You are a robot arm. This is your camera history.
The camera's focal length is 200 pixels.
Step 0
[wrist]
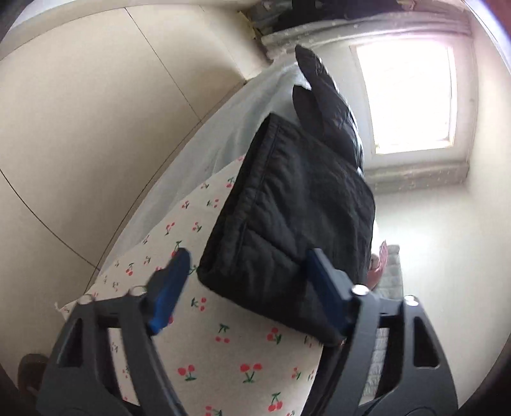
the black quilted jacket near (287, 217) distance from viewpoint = 12.1 cm
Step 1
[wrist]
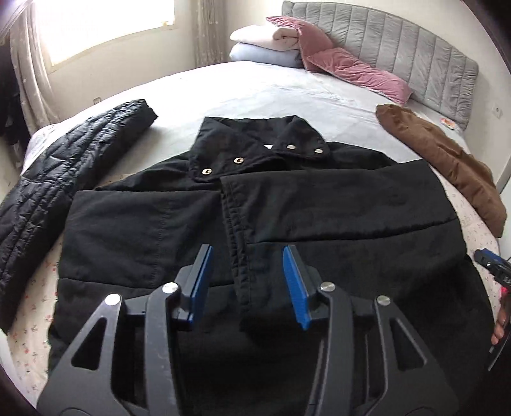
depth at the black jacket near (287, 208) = 18.2 cm
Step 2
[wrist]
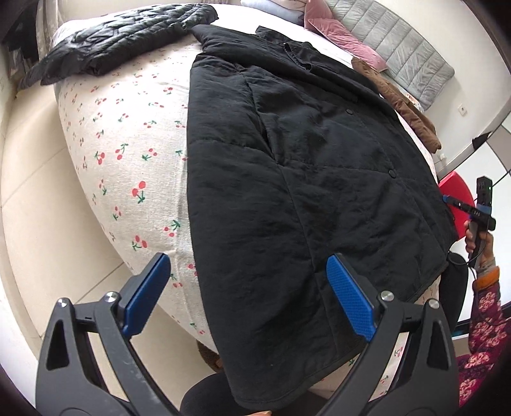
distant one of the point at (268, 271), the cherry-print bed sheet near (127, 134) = the cherry-print bed sheet near (127, 134)
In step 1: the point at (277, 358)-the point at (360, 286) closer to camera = the point at (277, 358)
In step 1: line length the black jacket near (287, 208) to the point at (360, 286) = 9.8 cm
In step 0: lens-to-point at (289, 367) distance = 9.1 cm
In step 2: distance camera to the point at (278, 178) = 15.2 cm
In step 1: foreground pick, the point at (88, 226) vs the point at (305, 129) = the point at (88, 226)
